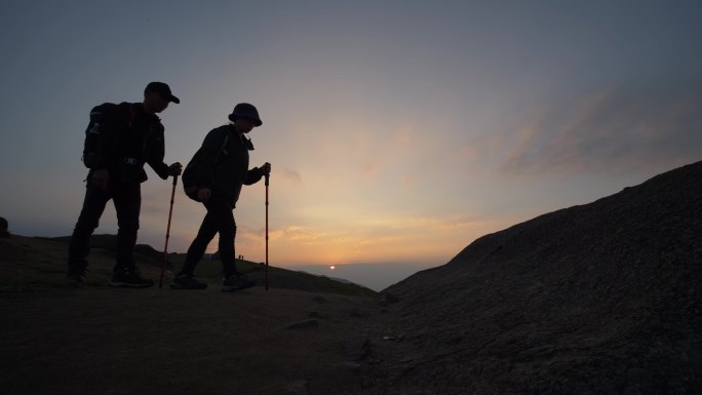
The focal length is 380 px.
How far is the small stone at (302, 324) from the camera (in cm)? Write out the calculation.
Edge pixels: (284, 327), (319, 323)
Real size ≈ 37.0 cm
Apparent size = √((319 - 284)² + (327 - 323)²) = 35 px
Distance from the camera = focal length × real size / apparent size = 380 × 37.0 / 35 = 401.7 cm
